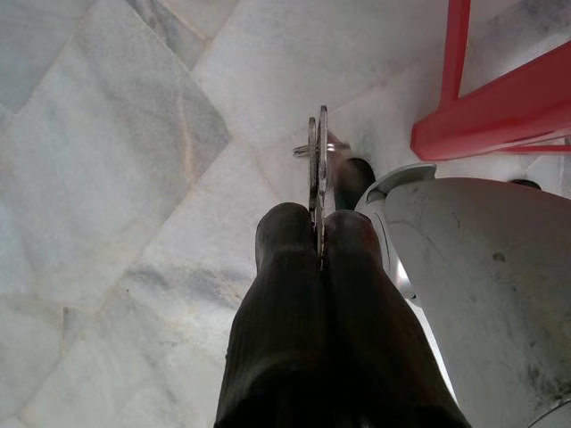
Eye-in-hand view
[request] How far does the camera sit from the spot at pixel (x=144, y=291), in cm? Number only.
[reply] 68
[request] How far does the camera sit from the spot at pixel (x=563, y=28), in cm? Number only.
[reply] 53
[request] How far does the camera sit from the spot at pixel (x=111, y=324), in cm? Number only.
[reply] 71
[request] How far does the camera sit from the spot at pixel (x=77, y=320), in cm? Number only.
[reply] 72
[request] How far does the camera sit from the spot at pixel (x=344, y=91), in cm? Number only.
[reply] 58
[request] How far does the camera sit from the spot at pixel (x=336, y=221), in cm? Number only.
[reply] 9
